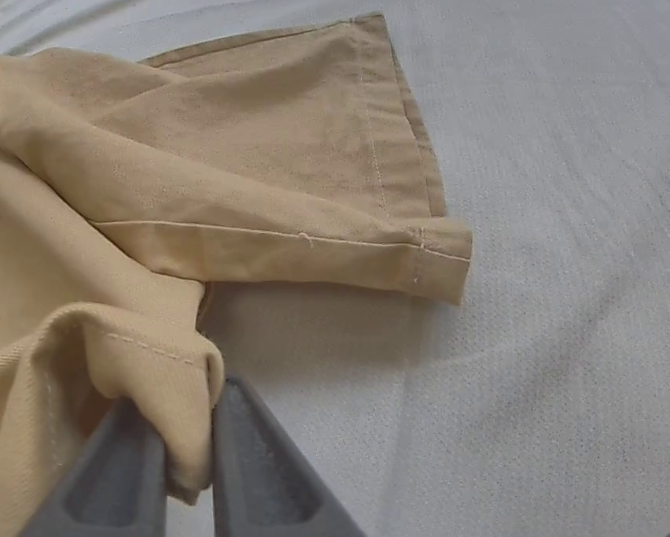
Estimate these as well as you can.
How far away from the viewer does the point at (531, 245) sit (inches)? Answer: The distance between the lens and the point at (531, 245) is 6.7 in.
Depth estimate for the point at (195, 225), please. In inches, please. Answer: Looking through the camera, the point at (195, 225) is about 5.4 in away.
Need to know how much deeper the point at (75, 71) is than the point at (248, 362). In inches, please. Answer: The distance from the camera to the point at (75, 71) minus the distance to the point at (248, 362) comes out to 2.3 in.
